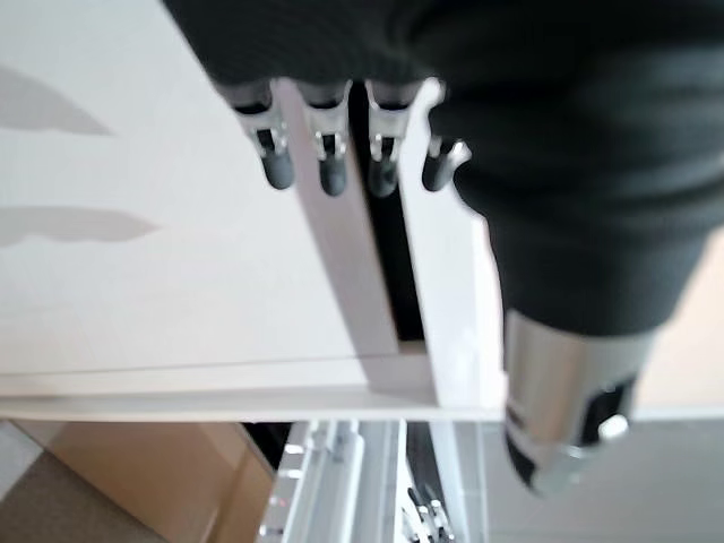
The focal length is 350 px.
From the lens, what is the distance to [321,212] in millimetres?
301

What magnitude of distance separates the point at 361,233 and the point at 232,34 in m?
0.24

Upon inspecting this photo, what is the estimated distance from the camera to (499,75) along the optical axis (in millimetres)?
50

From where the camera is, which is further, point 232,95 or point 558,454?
point 232,95

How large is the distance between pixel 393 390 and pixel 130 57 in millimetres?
387

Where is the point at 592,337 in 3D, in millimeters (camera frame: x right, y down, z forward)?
(38, 8, 60)

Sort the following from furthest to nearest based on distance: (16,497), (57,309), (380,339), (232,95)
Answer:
(16,497), (57,309), (380,339), (232,95)

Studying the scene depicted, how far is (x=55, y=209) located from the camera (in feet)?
1.14

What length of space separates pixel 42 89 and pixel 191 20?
1.097ft

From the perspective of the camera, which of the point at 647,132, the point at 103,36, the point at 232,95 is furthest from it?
the point at 103,36

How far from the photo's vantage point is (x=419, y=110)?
20.8cm

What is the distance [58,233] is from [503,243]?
1.521 ft

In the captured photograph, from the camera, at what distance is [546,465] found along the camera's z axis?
0.08 meters

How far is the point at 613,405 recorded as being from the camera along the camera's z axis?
2.65 inches

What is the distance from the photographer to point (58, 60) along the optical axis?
0.864ft

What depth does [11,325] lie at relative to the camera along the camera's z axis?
1.566ft

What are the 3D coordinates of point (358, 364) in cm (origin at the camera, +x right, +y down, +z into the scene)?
(-1.4, 8.4, 40.4)

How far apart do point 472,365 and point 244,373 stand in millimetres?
286

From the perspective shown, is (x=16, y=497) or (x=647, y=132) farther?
(x=16, y=497)

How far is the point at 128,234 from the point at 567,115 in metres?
0.41

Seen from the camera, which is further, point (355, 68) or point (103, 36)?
point (103, 36)

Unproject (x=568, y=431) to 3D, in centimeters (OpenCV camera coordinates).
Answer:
(4.0, 2.8, 7.2)

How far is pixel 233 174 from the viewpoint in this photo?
296mm
